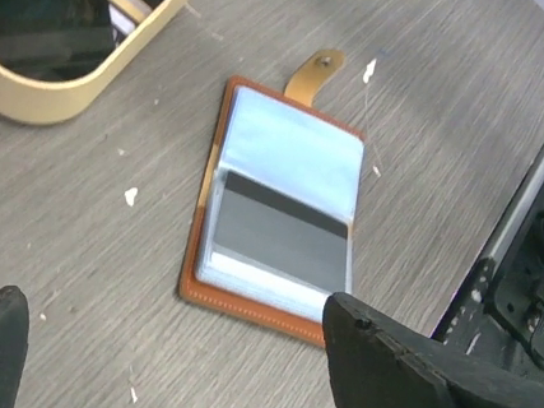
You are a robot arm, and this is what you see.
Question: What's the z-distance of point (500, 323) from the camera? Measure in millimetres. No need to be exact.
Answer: Point (500, 323) sits 399 mm from the camera.

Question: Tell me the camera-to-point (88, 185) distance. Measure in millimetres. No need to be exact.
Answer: Seen from the camera, point (88, 185) lies at a depth of 286 mm.

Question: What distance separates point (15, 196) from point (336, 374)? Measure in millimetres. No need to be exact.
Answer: The Euclidean distance from point (15, 196) to point (336, 374) measures 198 mm.

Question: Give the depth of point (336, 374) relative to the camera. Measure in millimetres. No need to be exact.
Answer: The range from the camera to point (336, 374) is 136 mm.

